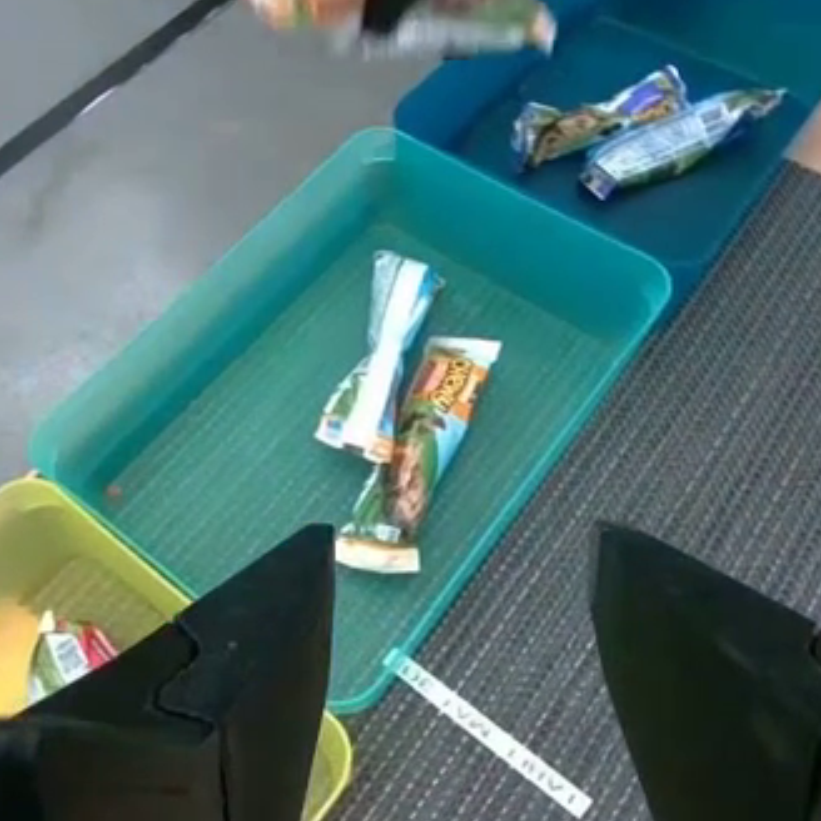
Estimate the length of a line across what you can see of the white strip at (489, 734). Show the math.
Real size ≈ 10.1 cm
Opposite edges: (389, 657), (587, 810)
Size in pixels = √((587 − 389)² + (810 − 657)²) = 250 px
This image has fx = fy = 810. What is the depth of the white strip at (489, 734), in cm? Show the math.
Depth = focal length × real size / size in pixels = 810 × 10.1 / 250 = 32.7 cm
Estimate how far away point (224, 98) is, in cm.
180.1
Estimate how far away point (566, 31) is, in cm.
56.1
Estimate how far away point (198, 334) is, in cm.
40.8
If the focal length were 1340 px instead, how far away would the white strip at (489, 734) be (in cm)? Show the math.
Depth = focal length × real size / size in pixels = 1340 × 10.1 / 250 = 54.1 cm
